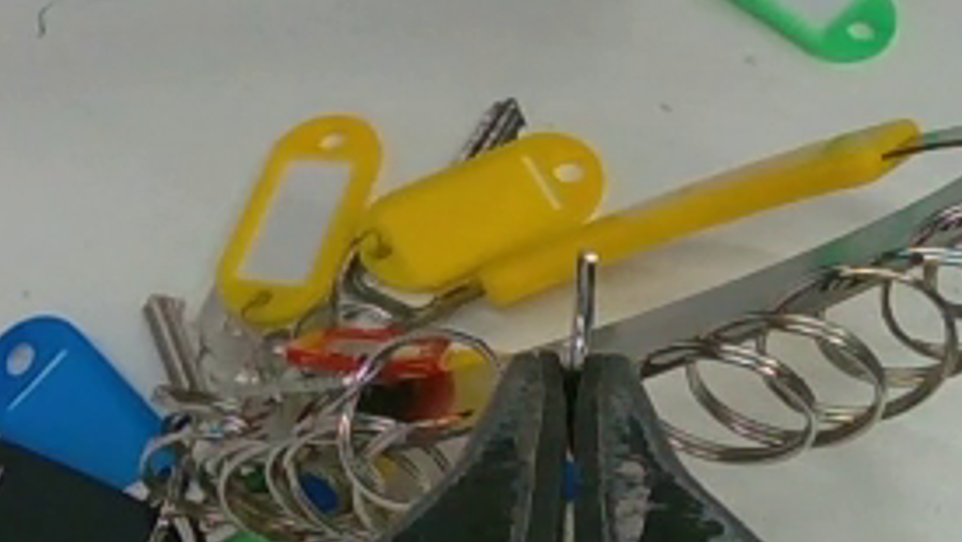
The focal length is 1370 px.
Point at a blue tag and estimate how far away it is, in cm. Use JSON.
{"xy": [57, 400], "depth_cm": 23.3}
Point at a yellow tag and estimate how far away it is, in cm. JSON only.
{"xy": [848, 159], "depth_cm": 22.7}
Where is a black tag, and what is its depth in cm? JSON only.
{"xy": [40, 533], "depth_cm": 21.8}
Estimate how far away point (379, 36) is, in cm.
28.6
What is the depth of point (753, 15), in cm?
28.2
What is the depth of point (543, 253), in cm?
24.5
